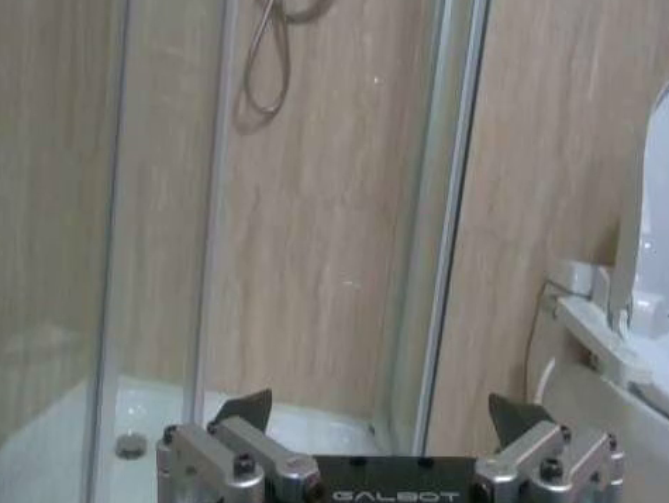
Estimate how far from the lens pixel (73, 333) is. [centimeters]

Maybe 49.6 centimeters.

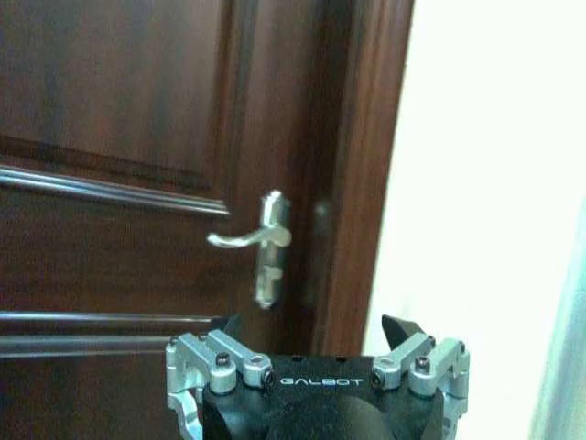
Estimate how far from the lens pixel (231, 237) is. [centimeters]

Maybe 51.2 centimeters.

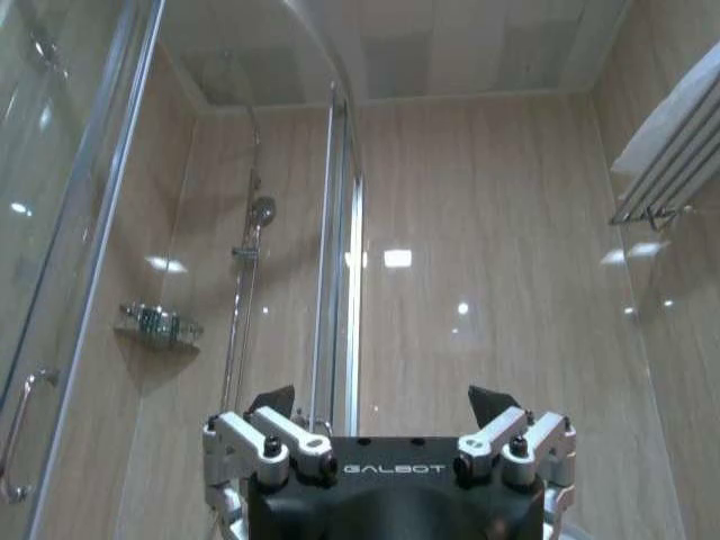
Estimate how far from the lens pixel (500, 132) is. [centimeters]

Maybe 172.6 centimeters.

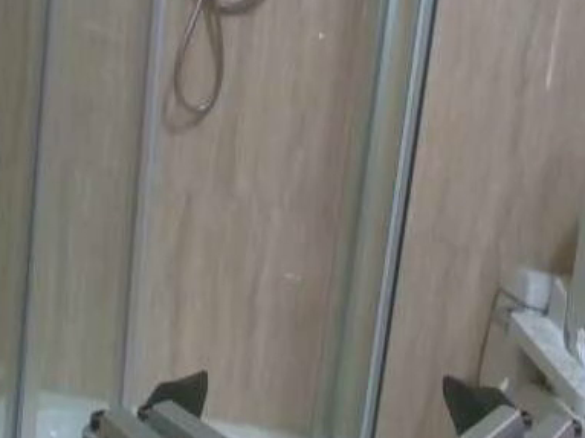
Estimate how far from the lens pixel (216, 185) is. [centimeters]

Maybe 127.4 centimeters.

